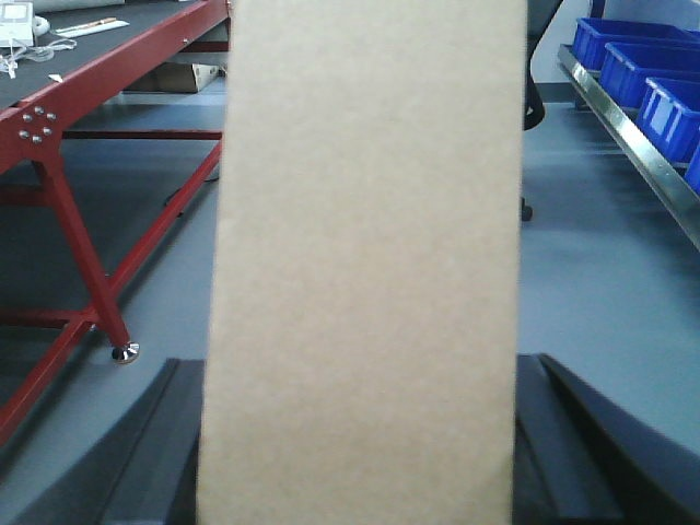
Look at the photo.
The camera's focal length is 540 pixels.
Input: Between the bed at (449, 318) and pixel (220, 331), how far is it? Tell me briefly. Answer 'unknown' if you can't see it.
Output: unknown
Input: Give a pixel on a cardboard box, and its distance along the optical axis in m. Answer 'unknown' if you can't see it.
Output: (368, 252), 0.082 m
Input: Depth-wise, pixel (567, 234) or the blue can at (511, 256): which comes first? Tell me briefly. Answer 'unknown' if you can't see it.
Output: unknown
